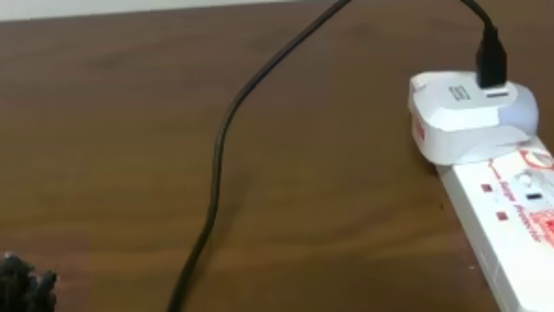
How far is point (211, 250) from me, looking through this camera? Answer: 34.3 centimetres.
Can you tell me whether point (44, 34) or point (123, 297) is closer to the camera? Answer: Point (123, 297).
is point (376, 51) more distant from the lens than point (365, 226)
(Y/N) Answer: Y.
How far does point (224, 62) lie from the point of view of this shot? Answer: 51.6 centimetres.
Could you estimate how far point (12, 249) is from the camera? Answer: 35.8 centimetres.
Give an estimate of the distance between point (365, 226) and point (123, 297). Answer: 13.3 centimetres.
